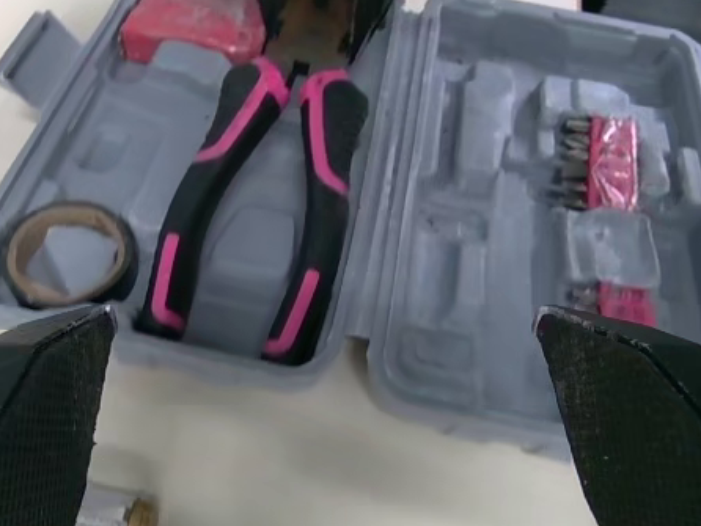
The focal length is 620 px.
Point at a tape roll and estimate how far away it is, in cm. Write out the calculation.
Location: (29, 233)
Edge pixels: (3, 261), (136, 246)
Size in the image = sqrt((136 - 3)^2 + (261 - 246)^2) = 134 px
True size ≈ 4.2 cm
Distance from the camera = focal length * true size / size in the image = 620 * 4.2 / 134 = 19.4 cm
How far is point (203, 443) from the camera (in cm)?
17.5
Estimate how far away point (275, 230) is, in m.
0.21
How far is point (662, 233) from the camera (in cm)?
21.6
